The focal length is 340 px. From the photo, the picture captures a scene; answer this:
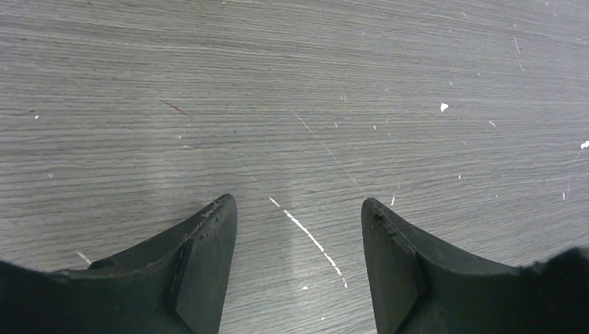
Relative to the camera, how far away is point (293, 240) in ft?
0.70

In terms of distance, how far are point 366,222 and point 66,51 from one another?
6.96 inches

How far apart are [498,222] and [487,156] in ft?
0.20

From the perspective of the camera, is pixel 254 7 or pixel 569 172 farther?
pixel 569 172

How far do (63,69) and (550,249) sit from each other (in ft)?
1.38

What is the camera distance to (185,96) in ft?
0.66

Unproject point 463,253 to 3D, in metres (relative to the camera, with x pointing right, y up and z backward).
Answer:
(0.044, -0.022, -0.085)

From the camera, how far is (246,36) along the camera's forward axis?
22.4cm

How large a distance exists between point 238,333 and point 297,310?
0.123 ft

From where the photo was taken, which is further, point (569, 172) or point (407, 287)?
point (569, 172)

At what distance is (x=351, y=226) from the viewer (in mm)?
231

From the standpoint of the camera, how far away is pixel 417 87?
28.2cm

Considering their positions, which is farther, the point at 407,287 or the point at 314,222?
the point at 314,222

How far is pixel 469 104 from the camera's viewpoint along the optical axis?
1.006ft

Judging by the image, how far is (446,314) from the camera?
0.199ft

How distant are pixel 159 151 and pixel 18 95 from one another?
0.07 metres

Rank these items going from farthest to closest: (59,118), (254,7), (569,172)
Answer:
1. (569,172)
2. (254,7)
3. (59,118)

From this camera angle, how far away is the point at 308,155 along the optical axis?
0.23 m

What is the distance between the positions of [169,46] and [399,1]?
20.5cm

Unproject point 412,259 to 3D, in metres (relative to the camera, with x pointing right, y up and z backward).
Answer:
(0.029, -0.022, -0.080)

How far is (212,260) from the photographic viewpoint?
11.0cm

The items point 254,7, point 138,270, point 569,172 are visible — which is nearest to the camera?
point 138,270

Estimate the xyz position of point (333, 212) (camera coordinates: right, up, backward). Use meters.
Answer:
(0.026, -0.031, -0.227)
